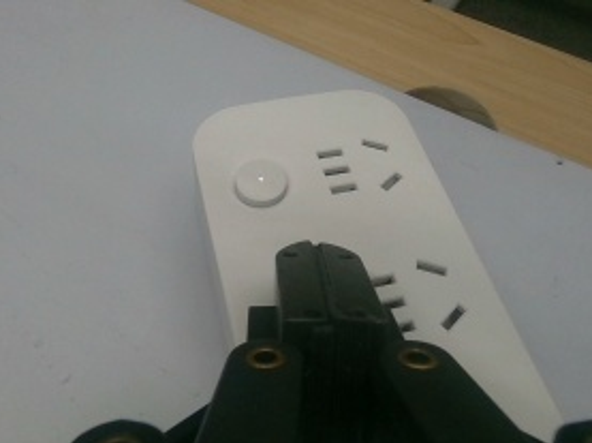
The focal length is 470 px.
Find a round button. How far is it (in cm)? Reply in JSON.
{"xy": [261, 182], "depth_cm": 12.6}
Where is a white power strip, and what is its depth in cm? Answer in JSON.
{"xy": [347, 215], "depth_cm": 12.6}
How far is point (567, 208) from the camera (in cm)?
16.7
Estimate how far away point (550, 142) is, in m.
0.206
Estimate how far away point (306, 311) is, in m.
0.076
